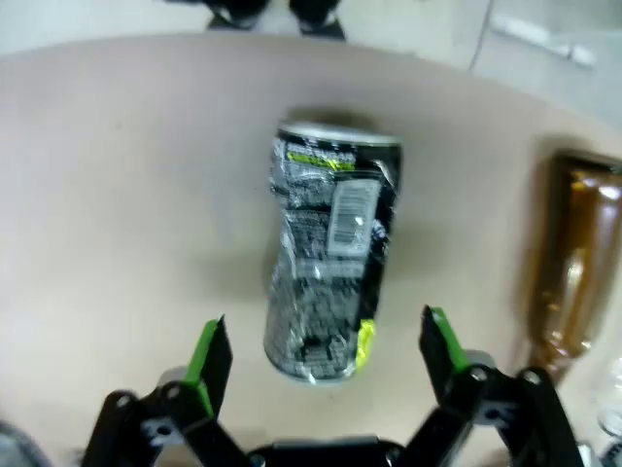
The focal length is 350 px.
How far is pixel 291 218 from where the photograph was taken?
4.94 inches

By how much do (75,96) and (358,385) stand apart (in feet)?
0.757

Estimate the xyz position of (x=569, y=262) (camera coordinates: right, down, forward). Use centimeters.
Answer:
(12.6, 0.9, 13.6)

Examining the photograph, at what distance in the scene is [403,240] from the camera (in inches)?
6.60

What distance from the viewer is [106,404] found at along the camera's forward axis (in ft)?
0.276

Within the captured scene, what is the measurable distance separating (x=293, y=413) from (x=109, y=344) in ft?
0.427

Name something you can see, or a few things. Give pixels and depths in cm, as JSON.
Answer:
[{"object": "black metal can", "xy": [330, 264], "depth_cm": 12.9}]

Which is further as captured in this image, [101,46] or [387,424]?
[387,424]

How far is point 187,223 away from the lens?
6.77 inches

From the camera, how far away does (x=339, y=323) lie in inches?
5.33

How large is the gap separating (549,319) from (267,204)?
0.508 ft

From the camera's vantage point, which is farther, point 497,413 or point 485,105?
point 485,105

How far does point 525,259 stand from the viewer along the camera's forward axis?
0.164 m

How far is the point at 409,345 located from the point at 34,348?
0.940 feet

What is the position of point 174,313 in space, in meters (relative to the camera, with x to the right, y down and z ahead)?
(-0.075, 0.040, 0.191)

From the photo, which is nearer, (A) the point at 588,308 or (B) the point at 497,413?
(B) the point at 497,413

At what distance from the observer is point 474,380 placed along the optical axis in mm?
89

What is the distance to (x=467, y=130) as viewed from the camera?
0.147 meters
